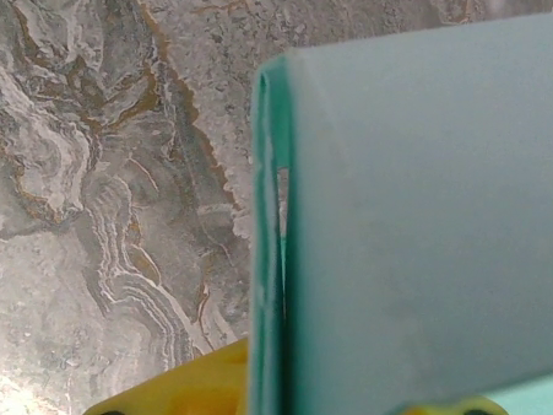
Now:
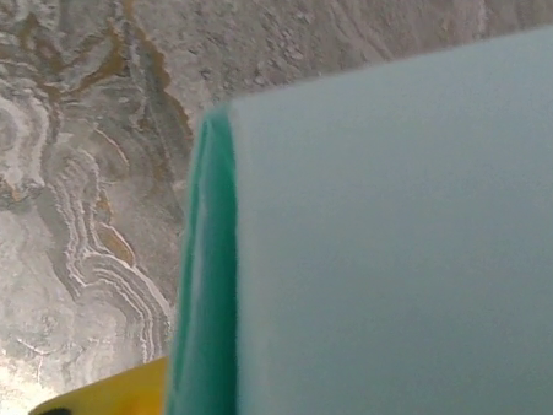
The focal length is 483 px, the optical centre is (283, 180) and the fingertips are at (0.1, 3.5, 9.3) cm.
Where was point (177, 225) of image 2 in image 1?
[199, 247]
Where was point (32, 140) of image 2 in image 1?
[74, 168]
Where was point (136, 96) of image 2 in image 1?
[167, 129]
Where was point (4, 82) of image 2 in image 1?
[52, 117]
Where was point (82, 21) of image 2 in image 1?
[123, 62]
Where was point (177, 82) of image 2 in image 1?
[204, 117]
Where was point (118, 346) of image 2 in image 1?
[142, 360]
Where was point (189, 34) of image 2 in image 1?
[216, 74]
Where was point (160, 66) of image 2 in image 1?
[189, 102]
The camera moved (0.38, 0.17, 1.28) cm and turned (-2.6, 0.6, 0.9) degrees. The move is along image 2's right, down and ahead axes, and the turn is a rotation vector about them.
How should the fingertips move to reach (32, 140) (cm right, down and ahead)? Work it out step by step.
In image 1: (74, 168)
Lens distortion: small
Corrected for the turn = (74, 168) rotated by (2.6, -0.6, -0.9) degrees = (67, 149)
Shift in x = 67 − 32 = 35 px
Pixels from centre = 67 − 283 = -216 px
Depth = (focal length × move right − pixels from centre × move ahead) / shift = (483 × 0.38 − (-216) × 1.28) / 35 = (183.54 − (-276.48)) / 35 = 460.02 / 35 = 13.1 cm
Right of the camera = (x − centre x) × depth / focal length = (32 − 283) × 13.1 / 483 = -6.8 cm
Down from the camera = (y − centre y) × depth / focal length = (140 − 180) × 13.1 / 483 = -1.1 cm
Offset = (right, down, depth) − fingertips = (-6.8, -1.1, 13.1) − (0.1, 3.5, 9.3) = (-6.9, -4.6, 3.8) cm
Would the fingertips close on that exact spot? no
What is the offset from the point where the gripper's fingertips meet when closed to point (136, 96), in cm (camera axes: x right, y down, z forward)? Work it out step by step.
In image 1: (167, 129)
Lens distortion: small
Corrected for the turn = (167, 129) rotated by (2.6, -0.6, -0.9) degrees = (160, 108)
Shift in x = 160 − 136 = 24 px
Pixels from centre = 160 − 283 = -123 px
Depth = (focal length × move right − pixels from centre × move ahead) / shift = (483 × 0.38 − (-123) × 1.28) / 24 = (183.54 − (-157.44)) / 24 = 340.98 / 24 = 14.2 cm
Right of the camera = (x − centre x) × depth / focal length = (136 − 283) × 14.2 / 483 = -4.3 cm
Down from the camera = (y − centre y) × depth / focal length = (96 − 180) × 14.2 / 483 = -2.5 cm
Offset = (right, down, depth) − fingertips = (-4.3, -2.5, 14.2) − (0.1, 3.5, 9.3) = (-4.4, -6.0, 4.9) cm
Would the fingertips close on that exact spot? no
